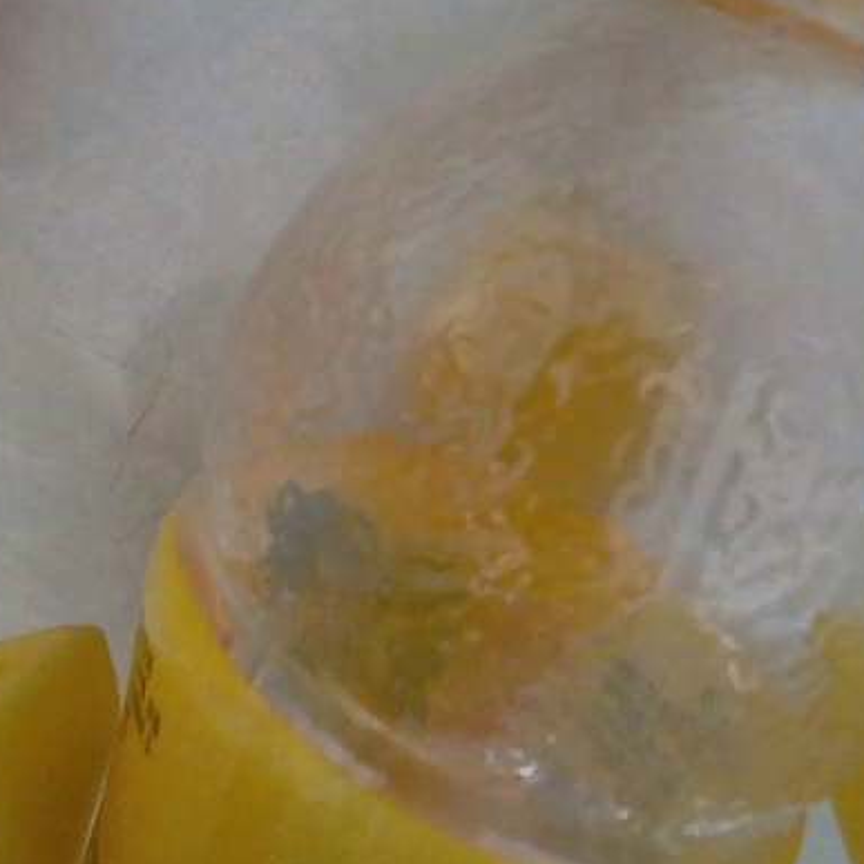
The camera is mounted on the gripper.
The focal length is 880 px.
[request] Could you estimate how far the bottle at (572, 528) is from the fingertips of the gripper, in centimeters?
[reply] 4 cm.
